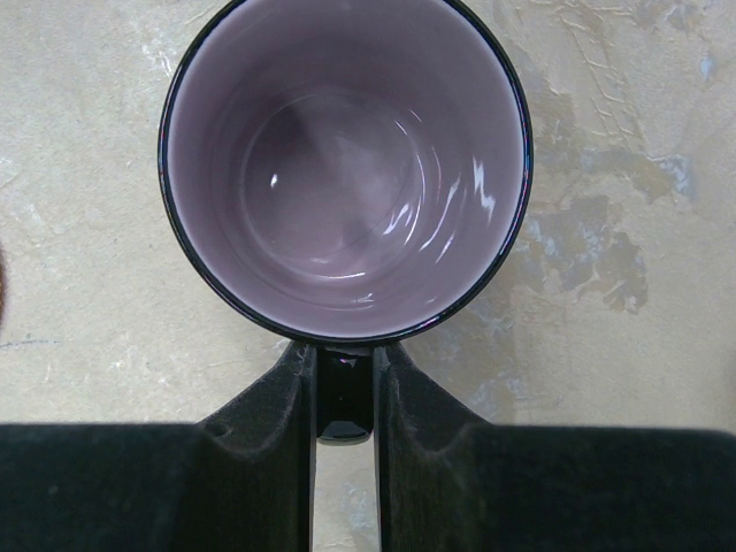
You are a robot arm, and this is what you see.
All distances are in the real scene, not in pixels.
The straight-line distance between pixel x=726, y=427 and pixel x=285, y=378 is 25 centimeters.
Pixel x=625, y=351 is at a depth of 23 centimeters.
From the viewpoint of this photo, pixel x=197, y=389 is 22 centimeters away.
